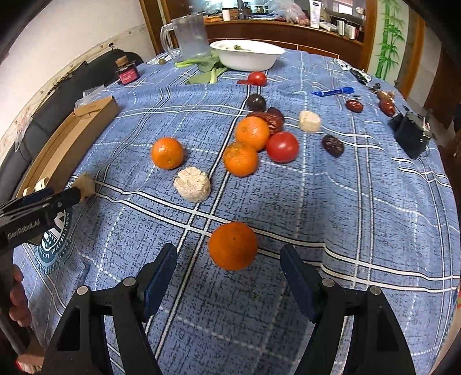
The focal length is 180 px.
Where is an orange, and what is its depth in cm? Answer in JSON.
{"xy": [232, 246], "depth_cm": 10.9}
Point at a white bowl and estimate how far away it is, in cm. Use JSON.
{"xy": [247, 56], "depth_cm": 23.9}
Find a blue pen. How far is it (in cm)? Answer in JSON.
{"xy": [332, 92], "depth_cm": 23.0}
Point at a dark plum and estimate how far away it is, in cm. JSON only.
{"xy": [256, 102], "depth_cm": 20.2}
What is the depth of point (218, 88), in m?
0.24
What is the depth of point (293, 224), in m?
0.14
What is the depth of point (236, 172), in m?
0.15
